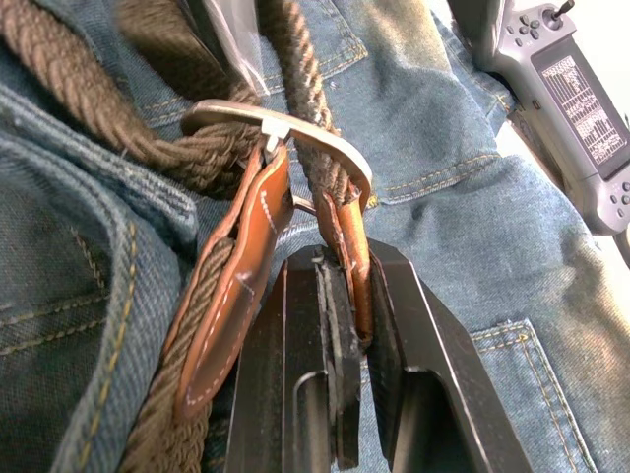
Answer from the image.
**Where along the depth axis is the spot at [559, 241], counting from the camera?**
About 7.1 inches.

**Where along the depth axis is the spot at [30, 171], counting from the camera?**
About 2.5 inches.

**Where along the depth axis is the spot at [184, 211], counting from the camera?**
About 3.0 inches.

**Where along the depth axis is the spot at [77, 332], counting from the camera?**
About 4.4 inches.

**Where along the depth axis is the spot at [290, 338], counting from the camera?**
About 2.4 inches.

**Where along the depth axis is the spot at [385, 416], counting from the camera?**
About 2.6 inches.

